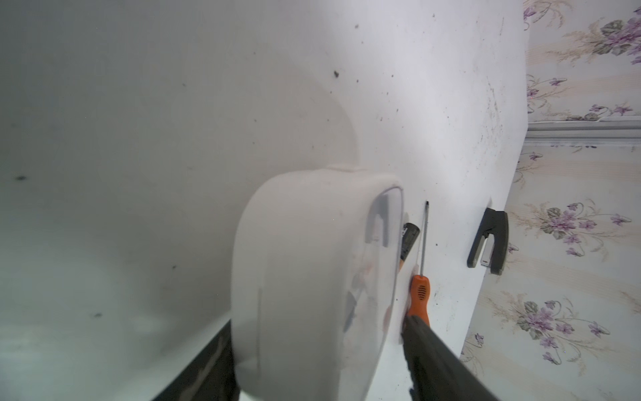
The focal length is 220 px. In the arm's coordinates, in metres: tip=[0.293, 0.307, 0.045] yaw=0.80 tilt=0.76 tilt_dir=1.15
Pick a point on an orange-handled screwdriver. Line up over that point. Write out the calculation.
Orange-handled screwdriver: pixel (419, 287)
Going straight down, the gripper lands at: (278, 286)
Error right in the image ≈ 0.160 m
Error up in the image ≈ -0.066 m
Image right, in the arm's axes = (cos(yaw), sin(yaw)) = (cos(0.80), sin(0.80)) = (0.697, 0.717)
Image up, in the arm's axes = (-sin(yaw), cos(yaw)) = (-0.717, 0.697)
Move = error right · image right + error up · image up = 0.160 · (0.697, 0.717) + (-0.066) · (-0.717, 0.697) = (0.159, 0.069) m
Target = tip + move = (0.293, 0.307) + (0.159, 0.069) = (0.452, 0.376) m
Distance to move = √(0.159² + 0.069²) = 0.173 m
Lined up already (within 0.02 m)? 0.173 ≥ 0.02, so no
